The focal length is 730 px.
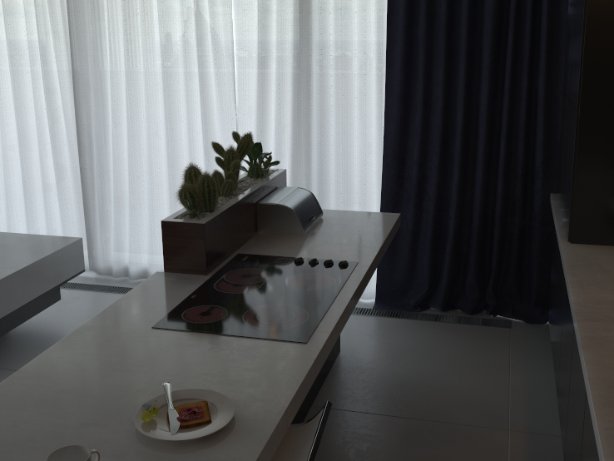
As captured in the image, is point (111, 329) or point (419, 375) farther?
point (419, 375)

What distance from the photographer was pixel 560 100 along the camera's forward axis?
390cm

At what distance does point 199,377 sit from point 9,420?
0.47 metres

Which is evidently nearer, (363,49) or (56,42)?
(363,49)

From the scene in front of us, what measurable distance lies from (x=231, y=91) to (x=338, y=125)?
694 millimetres

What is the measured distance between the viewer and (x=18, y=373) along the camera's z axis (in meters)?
2.06

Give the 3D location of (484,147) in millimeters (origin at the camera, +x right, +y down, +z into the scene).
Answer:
(981, -457, 4013)

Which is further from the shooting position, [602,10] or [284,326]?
[602,10]

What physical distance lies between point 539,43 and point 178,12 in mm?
2130

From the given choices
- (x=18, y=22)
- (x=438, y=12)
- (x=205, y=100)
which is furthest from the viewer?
(x=18, y=22)

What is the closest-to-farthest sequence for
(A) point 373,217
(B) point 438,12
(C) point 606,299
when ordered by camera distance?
(C) point 606,299
(A) point 373,217
(B) point 438,12

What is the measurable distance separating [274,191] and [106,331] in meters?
1.34

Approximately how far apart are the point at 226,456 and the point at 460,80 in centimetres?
285

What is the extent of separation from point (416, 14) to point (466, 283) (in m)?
1.57

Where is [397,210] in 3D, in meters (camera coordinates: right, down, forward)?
(0.53, -0.12, 4.31)

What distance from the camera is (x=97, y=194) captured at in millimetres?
4825

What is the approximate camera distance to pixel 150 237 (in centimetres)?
485

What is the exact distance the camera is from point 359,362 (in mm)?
3766

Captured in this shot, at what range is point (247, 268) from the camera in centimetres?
286

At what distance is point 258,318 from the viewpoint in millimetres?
2386

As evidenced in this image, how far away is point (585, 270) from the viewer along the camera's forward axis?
9.10 feet

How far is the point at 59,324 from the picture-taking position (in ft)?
14.1

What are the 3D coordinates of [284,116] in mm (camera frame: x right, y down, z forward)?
(-137, -688, 4393)
